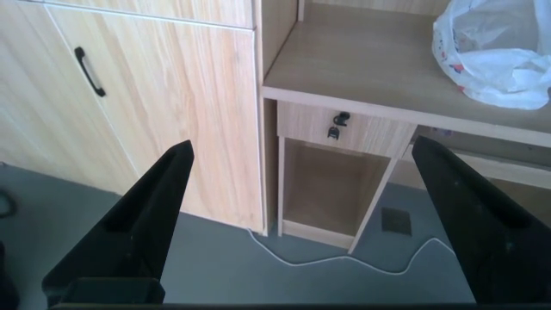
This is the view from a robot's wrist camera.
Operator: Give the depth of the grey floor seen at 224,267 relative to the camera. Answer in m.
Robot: Estimated at 1.011 meters.
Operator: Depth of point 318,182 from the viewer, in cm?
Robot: Around 109.0 centimeters.
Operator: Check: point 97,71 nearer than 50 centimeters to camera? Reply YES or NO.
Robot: NO
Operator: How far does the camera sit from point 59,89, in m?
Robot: About 0.725 meters.
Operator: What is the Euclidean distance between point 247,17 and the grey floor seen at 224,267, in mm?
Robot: They're about 833 millimeters apart.
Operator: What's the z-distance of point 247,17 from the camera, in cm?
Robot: The depth is 48.0 centimeters.
